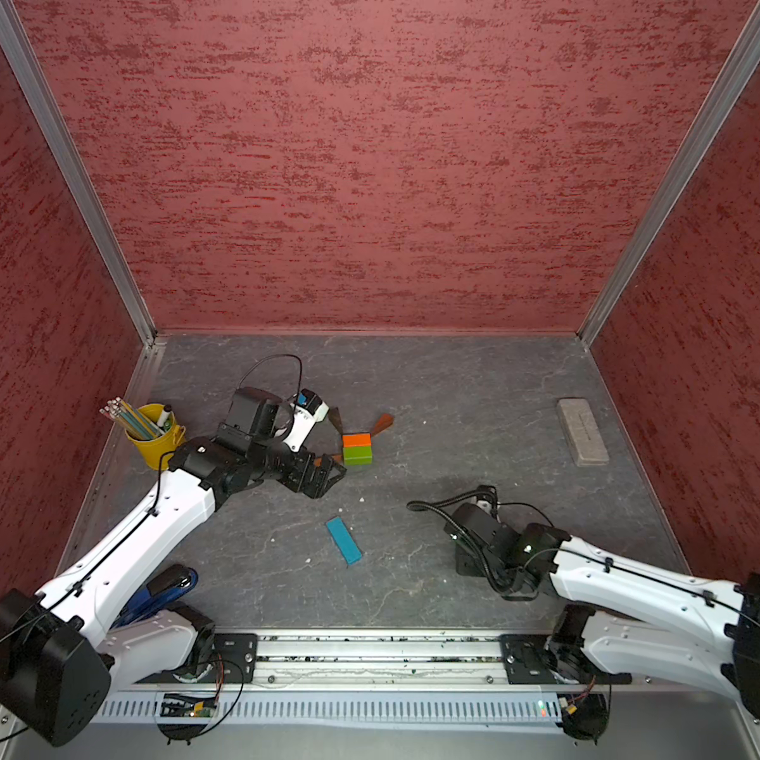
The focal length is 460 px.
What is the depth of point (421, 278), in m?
1.12
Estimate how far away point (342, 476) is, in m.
0.75
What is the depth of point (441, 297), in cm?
116.4
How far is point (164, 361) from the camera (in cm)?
117.7
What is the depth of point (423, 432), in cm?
104.5
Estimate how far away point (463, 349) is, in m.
1.21
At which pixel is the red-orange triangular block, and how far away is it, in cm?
(385, 420), 103.8 cm
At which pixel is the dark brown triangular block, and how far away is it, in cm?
(335, 419), 103.5 cm
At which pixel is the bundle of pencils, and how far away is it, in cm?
(135, 422), 89.1 cm
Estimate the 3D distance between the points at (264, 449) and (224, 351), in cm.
60.3
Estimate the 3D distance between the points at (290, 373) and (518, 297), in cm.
61.1
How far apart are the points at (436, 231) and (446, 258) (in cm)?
8.3
